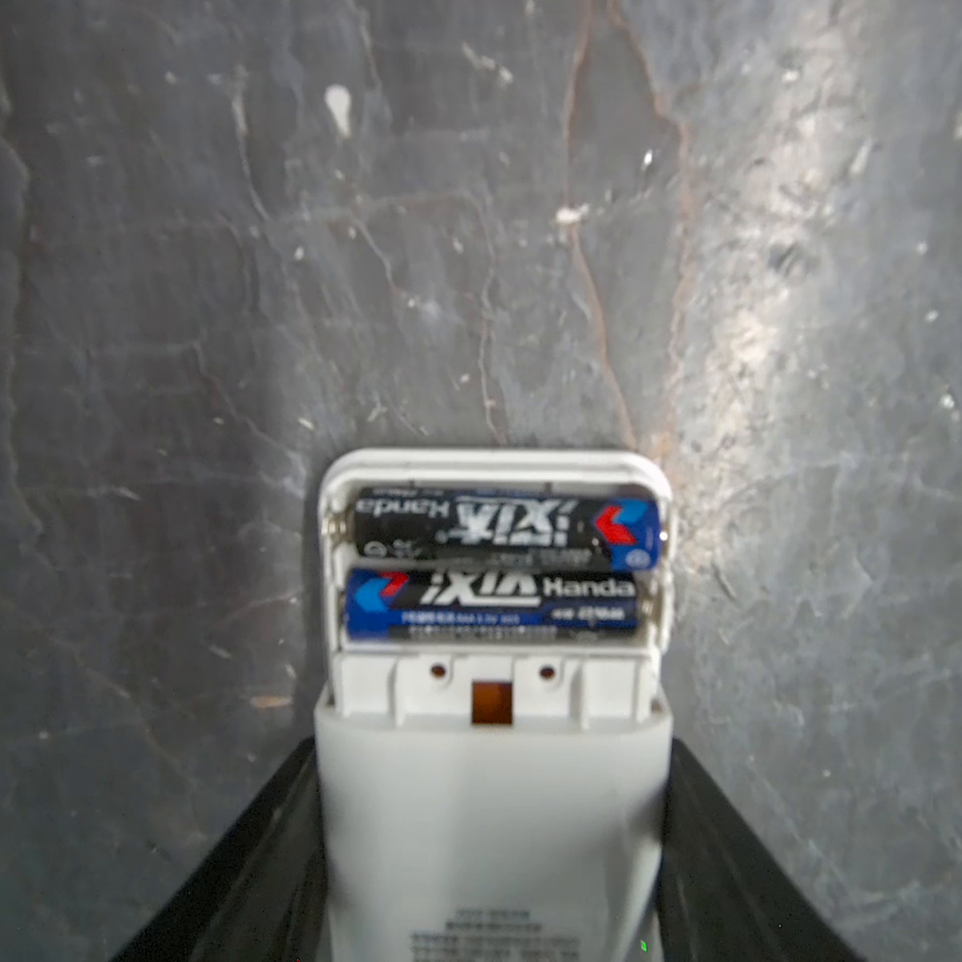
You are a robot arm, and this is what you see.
Query: Is it the white remote located at 493,831 or the outer black battery located at 501,531 that is farther from the gripper's fingertips?
[A] the white remote [B] the outer black battery
Result: B
Query: Using the wrist camera's axes, express the position of the outer black battery located at 501,531 relative to the inner black battery located at 493,603 as left/right, up/down and forward/back distances.
Result: 0.1 cm to the right, 0.9 cm up and 0.1 cm forward
